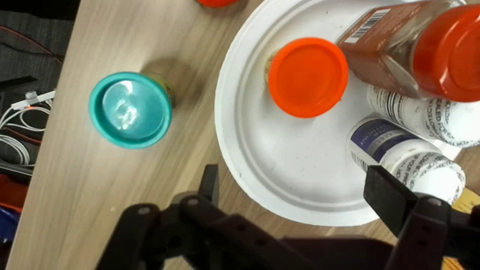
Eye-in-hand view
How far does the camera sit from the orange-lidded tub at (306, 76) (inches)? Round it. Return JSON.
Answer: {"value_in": 7}
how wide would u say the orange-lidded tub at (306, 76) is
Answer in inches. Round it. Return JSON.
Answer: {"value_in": 2}
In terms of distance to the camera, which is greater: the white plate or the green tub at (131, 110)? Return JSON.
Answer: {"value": "white plate"}
